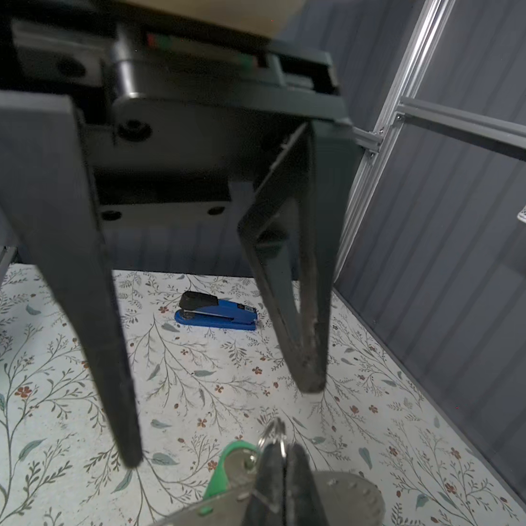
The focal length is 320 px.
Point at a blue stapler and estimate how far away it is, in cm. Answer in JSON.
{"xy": [202, 309], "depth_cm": 58.7}
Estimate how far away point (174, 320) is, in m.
0.58
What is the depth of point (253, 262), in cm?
13.8
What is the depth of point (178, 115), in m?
0.08
